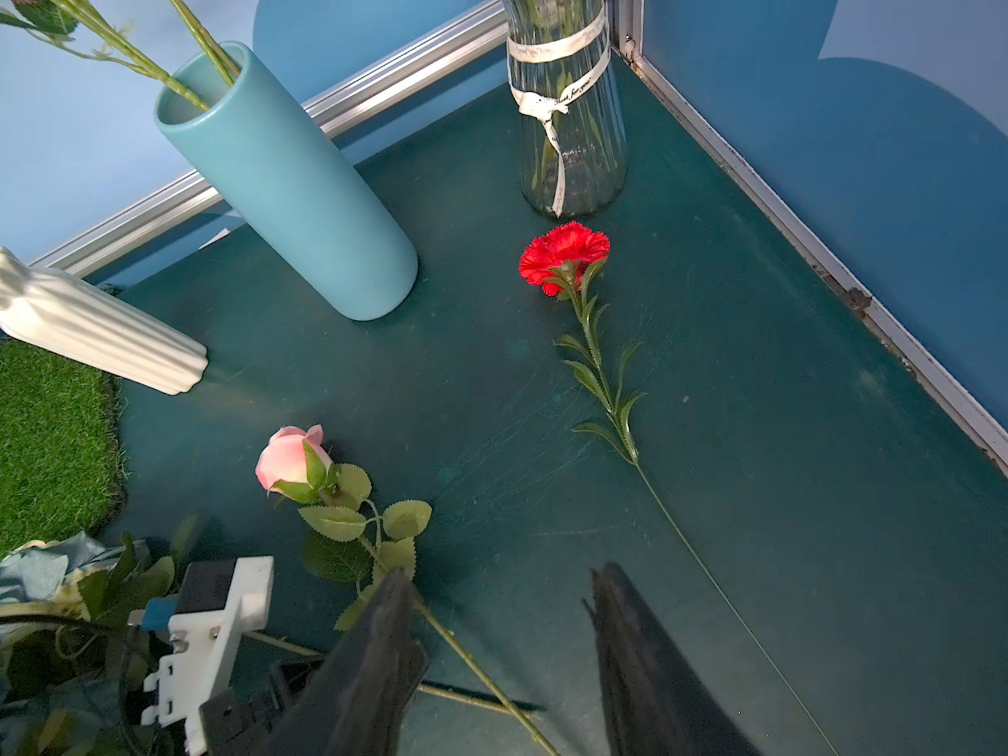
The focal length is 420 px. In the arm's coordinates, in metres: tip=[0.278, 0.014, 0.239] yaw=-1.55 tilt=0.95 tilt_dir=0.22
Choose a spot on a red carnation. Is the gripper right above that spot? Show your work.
Red carnation: pixel (571, 245)
Going straight down, the gripper lands at: (582, 589)
Gap right in the image ≈ 0.015 m (measured parallel to the ground, though from here the point appears left of the landing spot)
Gap up in the image ≈ 0.234 m
Image right, in the arm's axes = (cos(yaw), sin(yaw)) = (cos(-1.55), sin(-1.55)) = (0.021, -1.000)
Image up, in the arm's axes = (-sin(yaw), cos(yaw)) = (1.000, 0.021)
Move = gap right * image right + gap up * image up = 0.015 * (0.021, -1.000) + 0.234 * (1.000, 0.021) = (0.234, -0.010) m
Goal = tip + move = (0.278, 0.014) + (0.234, -0.010) = (0.512, 0.004) m
Distance to move = sqrt(0.234^2 + (-0.010)^2) = 0.234 m
Lined up (within 0.02 m)? 0.234 >= 0.02, so no
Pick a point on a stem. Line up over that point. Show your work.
Stem: pixel (437, 625)
Going straight down, the gripper lands at: (582, 589)
Gap right in the image ≈ -0.104 m
Gap up in the image ≈ -0.023 m
Image right, in the arm's axes = (cos(yaw), sin(yaw)) = (cos(-1.55), sin(-1.55)) = (0.021, -1.000)
Image up, in the arm's axes = (-sin(yaw), cos(yaw)) = (1.000, 0.021)
Move = gap right * image right + gap up * image up = -0.104 * (0.021, -1.000) + (-0.023) * (1.000, 0.021) = (-0.025, 0.104) m
Goal = tip + move = (0.278, 0.014) + (-0.025, 0.104) = (0.253, 0.118) m
Distance to move = sqrt((-0.025)^2 + 0.104^2) = 0.107 m
Already lined up (within 0.02 m)? 0.107 >= 0.02, so no
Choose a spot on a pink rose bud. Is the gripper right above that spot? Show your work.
Pink rose bud: pixel (281, 460)
Going straight down, the gripper lands at: (582, 589)
Gap right in the image ≈ -0.231 m
Gap up in the image ≈ 0.085 m
Image right, in the arm's axes = (cos(yaw), sin(yaw)) = (cos(-1.55), sin(-1.55)) = (0.021, -1.000)
Image up, in the arm's axes = (-sin(yaw), cos(yaw)) = (1.000, 0.021)
Move = gap right * image right + gap up * image up = -0.231 * (0.021, -1.000) + 0.085 * (1.000, 0.021) = (0.080, 0.233) m
Goal = tip + move = (0.278, 0.014) + (0.080, 0.233) = (0.358, 0.247) m
Distance to move = sqrt(0.080^2 + 0.233^2) = 0.246 m
Lined up (within 0.02 m)? 0.246 >= 0.02, so no
